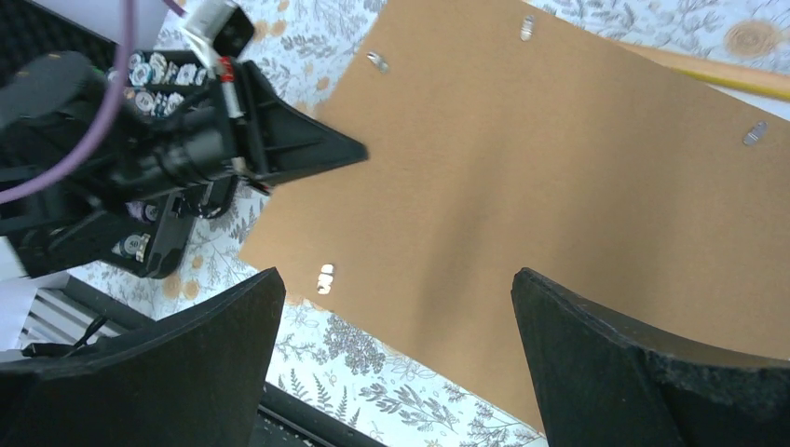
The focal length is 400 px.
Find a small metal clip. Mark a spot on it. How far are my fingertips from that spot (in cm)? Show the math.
Where the fingertips would meet: pixel (396, 277), depth ~ 14.9 cm
Small metal clip: pixel (755, 134), depth ~ 31.0 cm
Ahead = object depth - fingertip depth = 31.0 - 14.9 = 16.1 cm
Right of the fingertips ~ 27.8 cm
Down from the fingertips ~ -9.1 cm
Distance = sqrt(ahead**2 + right**2 + down**2) = sqrt(16.1**2 + 27.8**2 + (-9.1)**2) = 33.4 cm
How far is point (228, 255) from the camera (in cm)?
54.5
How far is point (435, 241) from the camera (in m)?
0.306
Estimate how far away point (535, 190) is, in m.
0.311
